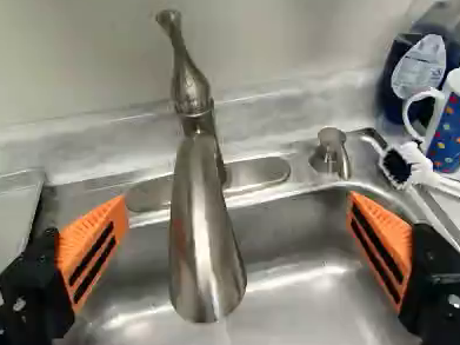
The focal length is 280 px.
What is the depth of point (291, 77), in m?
0.47
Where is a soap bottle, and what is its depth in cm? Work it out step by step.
Location: (426, 51)
Endpoints: (397, 36), (457, 66)
Size in the image = sqrt((457 - 397)**2 + (66 - 36)**2) = 67 px
Physical size ~ 9.2 cm
Depth = focal length * physical size / size in the image = 280 * 9.2 / 67 = 38.4 cm
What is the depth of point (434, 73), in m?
0.40
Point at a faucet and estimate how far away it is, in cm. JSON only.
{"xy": [206, 266], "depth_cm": 17.3}
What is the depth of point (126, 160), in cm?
47.9
